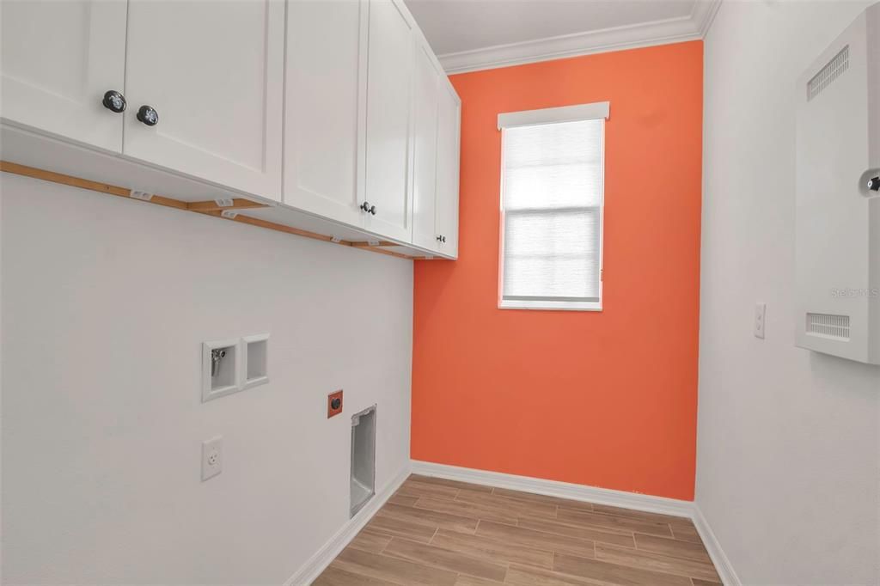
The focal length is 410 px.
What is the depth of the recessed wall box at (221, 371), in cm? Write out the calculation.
Edges: (221, 341), (220, 396)
Real size ≈ 18.2 cm
Size in pixels = sqrt((221 - 220)^2 + (396 - 341)^2) = 55 px
Depth = focal length * real size / size in pixels = 410 * 18.2 / 55 = 135.7 cm
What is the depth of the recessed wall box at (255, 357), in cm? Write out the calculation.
Edges: (255, 335), (255, 384)
Real size ≈ 17.9 cm
Size in pixels = 384 - 335 = 49 px
Depth = focal length * real size / size in pixels = 410 * 17.9 / 49 = 149.8 cm
